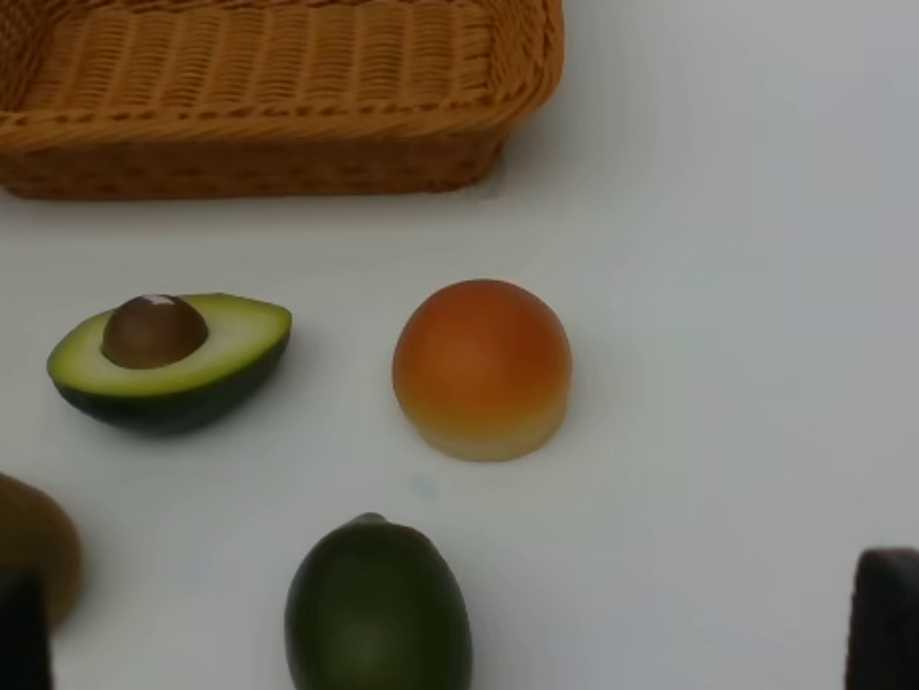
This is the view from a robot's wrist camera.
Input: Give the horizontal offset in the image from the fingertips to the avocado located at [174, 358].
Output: Approximately 8.2 centimeters left.
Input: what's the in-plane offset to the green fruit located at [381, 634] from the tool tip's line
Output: The move is 0.7 centimeters left and 14.9 centimeters down.
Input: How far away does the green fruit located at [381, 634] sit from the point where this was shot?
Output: Roughly 35.1 centimeters.
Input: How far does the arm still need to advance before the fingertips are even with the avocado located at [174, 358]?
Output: About 30.9 centimeters, forward only.
